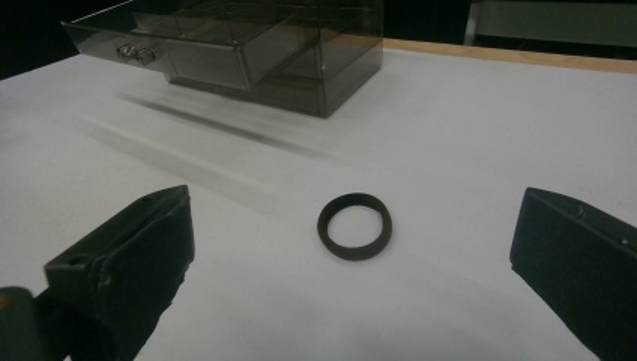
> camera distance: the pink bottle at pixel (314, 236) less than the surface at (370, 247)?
This image doesn't seem to have a pink bottle in it.
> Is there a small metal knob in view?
Yes
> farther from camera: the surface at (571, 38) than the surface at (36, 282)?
Yes
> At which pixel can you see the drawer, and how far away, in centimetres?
(187, 45), 22.1 centimeters
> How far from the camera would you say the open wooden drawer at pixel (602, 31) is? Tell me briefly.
No open wooden drawer in view, so I can't say.
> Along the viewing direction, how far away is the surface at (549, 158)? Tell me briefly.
From the lens, the surface at (549, 158) is about 24.1 centimeters away.
